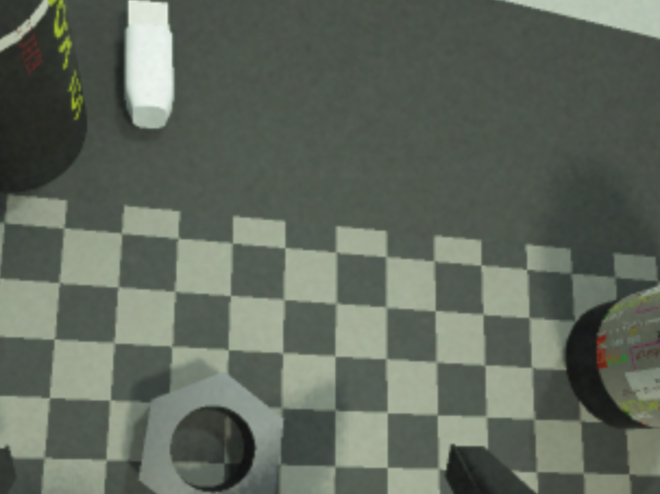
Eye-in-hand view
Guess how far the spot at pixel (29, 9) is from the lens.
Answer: 0.124 metres
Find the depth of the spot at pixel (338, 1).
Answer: 0.239 metres
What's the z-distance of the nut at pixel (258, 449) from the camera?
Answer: 0.154 metres
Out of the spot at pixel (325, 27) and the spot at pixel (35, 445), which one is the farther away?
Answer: the spot at pixel (325, 27)
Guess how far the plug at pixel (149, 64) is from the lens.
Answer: 0.186 metres
